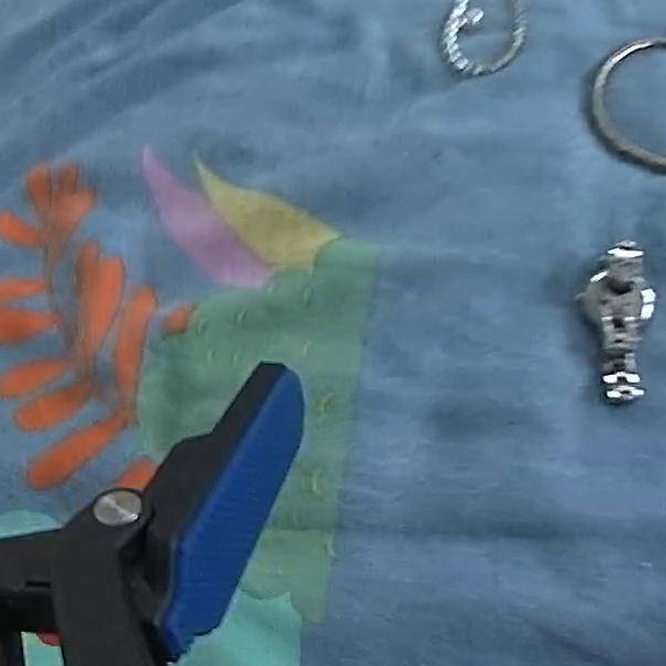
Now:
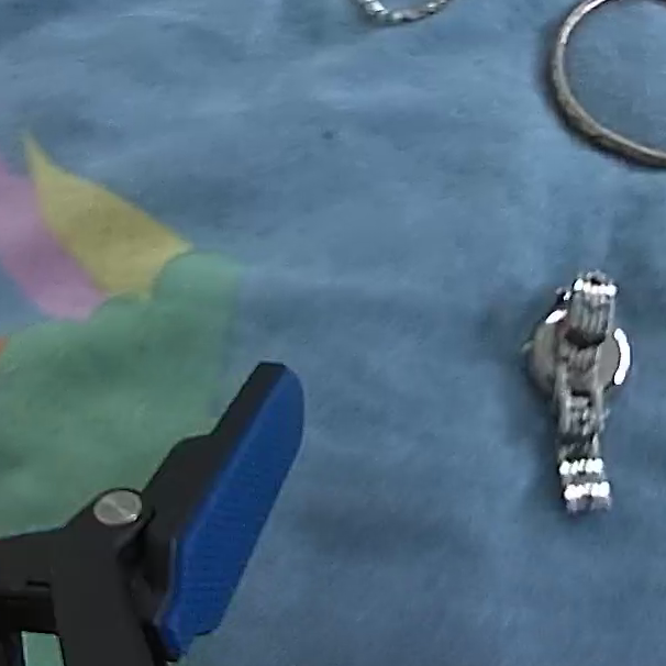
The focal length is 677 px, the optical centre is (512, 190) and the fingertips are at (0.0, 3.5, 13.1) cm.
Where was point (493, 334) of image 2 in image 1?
[556, 287]
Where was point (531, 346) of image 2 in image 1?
[583, 295]
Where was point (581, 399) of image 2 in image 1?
[620, 329]
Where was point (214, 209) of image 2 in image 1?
[356, 208]
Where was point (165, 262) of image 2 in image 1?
[322, 244]
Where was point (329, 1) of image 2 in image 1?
[425, 59]
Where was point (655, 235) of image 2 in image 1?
out of view
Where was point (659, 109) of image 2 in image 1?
out of view
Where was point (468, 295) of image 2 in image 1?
[539, 260]
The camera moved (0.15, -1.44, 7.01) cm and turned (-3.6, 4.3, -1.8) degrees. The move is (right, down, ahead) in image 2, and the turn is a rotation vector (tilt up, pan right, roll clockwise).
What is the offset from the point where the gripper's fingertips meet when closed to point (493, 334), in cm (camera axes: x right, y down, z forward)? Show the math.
Match in image 1: (556, 287)
Lens distortion: small
Without the rotation = (556, 287) rotated by (3.6, -4.3, 1.8) degrees = (503, 244)
Shift in y = 244 − 334 = -90 px
Pixels from centre = 244 − 190 = 54 px
Depth = (focal length × move down − pixels from centre × move ahead) / shift = (677 × (-1.44) − 54 × 7.01) / (-90) = (-974.88 − 378.54) / (-90) = -1353.42 / (-90) = 15.0 cm
Right of the camera = (x − centre x) × depth / focal length = (493 − 512) × 15.0 / 677 = -0.4 cm
Down from the camera = (y − centre y) × depth / focal length = (334 − 190) × 15.0 / 677 = 3.2 cm
Offset = (right, down, depth) − fingertips = (-0.4, 3.2, 15.0) − (0.0, 3.5, 13.1) = (-0.4, -0.3, 1.9) cm
Between the fingers? no
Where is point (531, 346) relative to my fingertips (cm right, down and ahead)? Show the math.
Match in image 1: (583, 295)
Lens distortion: small
Without the rotation = (583, 295) rotated by (3.6, -4.3, 1.8) degrees = (529, 253)
Shift in y = 253 − 346 = -93 px
Pixels from centre = 253 − 190 = 63 px
Depth = (focal length × move down − pixels from centre × move ahead) / shift = (677 × (-1.44) − 63 × 7.01) / (-93) = (-974.88 − 441.63) / (-93) = -1416.51 / (-93) = 15.2 cm
Right of the camera = (x − centre x) × depth / focal length = (531 − 512) × 15.2 / 677 = 0.4 cm
Down from the camera = (y − centre y) × depth / focal length = (346 − 190) × 15.2 / 677 = 3.5 cm
Offset = (right, down, depth) − fingertips = (0.4, 3.5, 15.2) − (0.0, 3.5, 13.1) = (0.4, 0.0, 2.1) cm
Between the fingers? no
